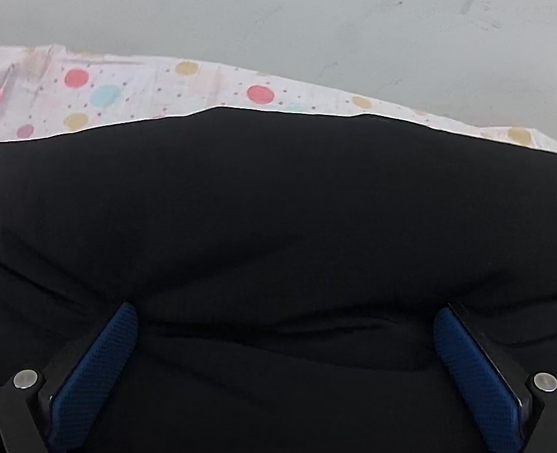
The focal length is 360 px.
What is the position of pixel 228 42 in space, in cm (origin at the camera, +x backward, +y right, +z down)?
(-36.2, -5.7, -20.4)

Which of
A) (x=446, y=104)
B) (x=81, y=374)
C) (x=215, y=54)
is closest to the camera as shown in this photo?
(x=81, y=374)

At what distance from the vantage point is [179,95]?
273 millimetres

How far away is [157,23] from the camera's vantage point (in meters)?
0.335

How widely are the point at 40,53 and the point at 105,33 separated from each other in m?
0.117

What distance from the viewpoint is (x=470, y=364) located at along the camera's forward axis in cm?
8.6

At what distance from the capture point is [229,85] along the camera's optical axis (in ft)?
0.956

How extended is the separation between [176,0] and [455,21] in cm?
31.8

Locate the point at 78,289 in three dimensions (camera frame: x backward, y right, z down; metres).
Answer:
(-0.112, -0.070, 0.023)

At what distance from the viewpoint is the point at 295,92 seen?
30.8 centimetres

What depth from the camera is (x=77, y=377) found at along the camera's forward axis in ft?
0.239

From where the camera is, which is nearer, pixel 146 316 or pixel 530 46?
pixel 146 316

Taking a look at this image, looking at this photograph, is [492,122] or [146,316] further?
[492,122]

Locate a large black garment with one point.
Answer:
(290, 222)

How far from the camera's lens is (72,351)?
0.263 feet

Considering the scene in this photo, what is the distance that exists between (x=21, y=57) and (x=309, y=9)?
29.2 centimetres

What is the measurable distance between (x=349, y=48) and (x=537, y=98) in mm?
312

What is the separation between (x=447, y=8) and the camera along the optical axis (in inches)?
12.66
